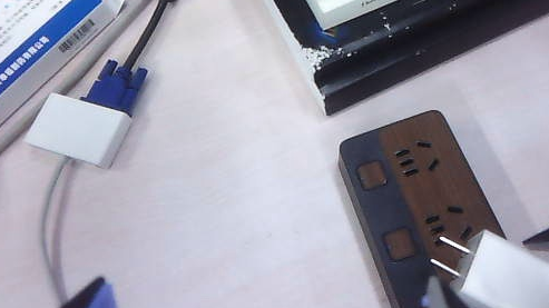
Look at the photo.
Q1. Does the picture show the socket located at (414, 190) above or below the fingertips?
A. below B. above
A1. B

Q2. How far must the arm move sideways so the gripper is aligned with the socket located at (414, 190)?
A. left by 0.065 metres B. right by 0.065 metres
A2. B

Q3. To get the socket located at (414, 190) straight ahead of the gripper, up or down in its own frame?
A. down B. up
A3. A

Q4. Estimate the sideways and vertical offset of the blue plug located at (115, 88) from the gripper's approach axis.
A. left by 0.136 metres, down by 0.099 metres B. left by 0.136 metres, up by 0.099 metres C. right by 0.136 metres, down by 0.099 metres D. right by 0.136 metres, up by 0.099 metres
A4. A

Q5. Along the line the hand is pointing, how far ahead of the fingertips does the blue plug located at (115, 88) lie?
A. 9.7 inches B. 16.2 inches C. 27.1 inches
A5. A

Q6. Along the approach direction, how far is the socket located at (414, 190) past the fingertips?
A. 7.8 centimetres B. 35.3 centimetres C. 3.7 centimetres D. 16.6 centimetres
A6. D

